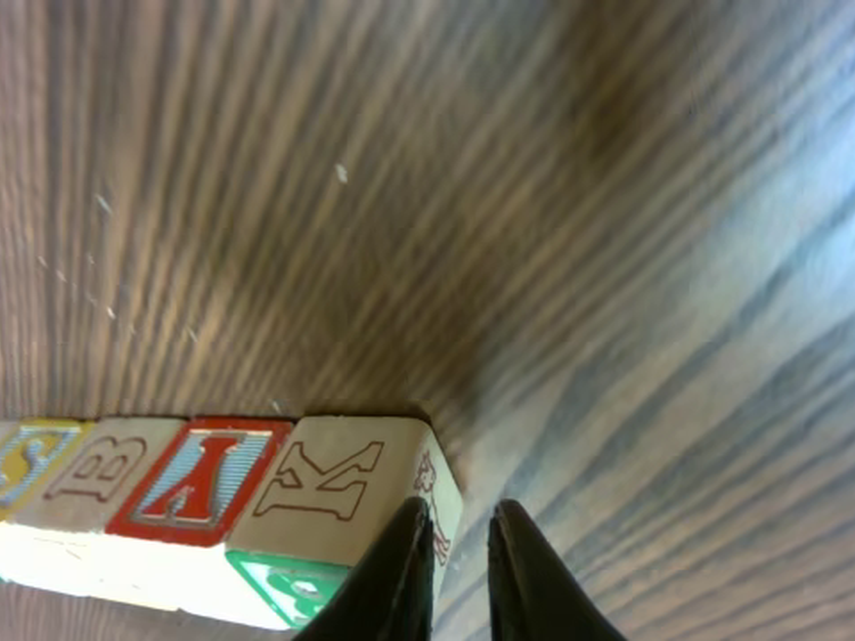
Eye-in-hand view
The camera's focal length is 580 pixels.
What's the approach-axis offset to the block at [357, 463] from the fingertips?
13 mm
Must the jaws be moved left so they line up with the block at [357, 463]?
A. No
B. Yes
B
